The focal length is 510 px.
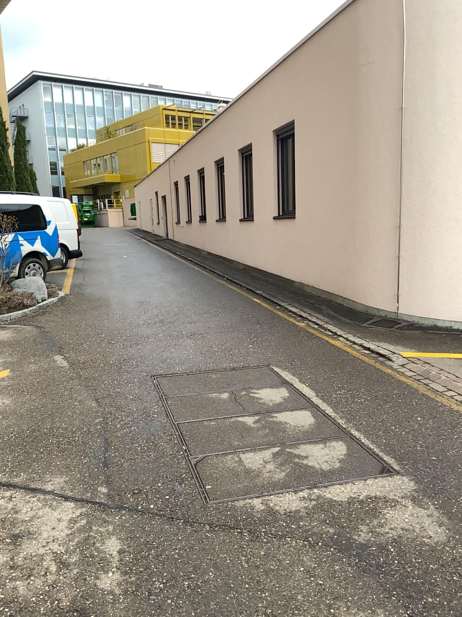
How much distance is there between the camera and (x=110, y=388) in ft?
14.8

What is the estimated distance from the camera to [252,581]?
85.7 inches

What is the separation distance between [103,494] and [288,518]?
3.36 ft

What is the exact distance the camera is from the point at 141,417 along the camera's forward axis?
3.93m

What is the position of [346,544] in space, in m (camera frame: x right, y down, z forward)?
(0.55, 1.14, 2.41)

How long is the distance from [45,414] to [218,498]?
1.77 m

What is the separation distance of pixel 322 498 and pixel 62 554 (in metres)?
1.35

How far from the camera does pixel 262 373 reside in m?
4.89

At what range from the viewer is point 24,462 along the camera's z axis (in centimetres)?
317

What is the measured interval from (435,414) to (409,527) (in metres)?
1.64

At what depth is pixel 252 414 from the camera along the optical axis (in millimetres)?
3947

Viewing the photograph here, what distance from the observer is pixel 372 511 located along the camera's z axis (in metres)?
2.68

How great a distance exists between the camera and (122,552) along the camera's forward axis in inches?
92.6

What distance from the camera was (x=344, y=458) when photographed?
3256mm

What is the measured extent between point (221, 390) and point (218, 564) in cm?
222

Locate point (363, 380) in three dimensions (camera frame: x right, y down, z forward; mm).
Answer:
(1225, 726, 4711)

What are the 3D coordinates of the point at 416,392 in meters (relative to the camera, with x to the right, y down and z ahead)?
(1.62, 0.79, 4.46)
